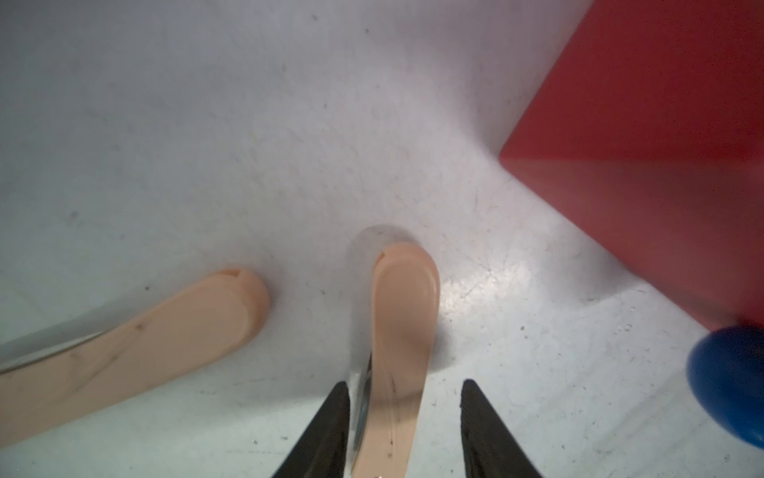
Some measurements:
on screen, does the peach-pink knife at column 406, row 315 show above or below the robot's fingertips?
In the frame, the peach-pink knife at column 406, row 315 is above the robot's fingertips.

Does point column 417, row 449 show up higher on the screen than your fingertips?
No.

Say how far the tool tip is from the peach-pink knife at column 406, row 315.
Something like 1.2 in.

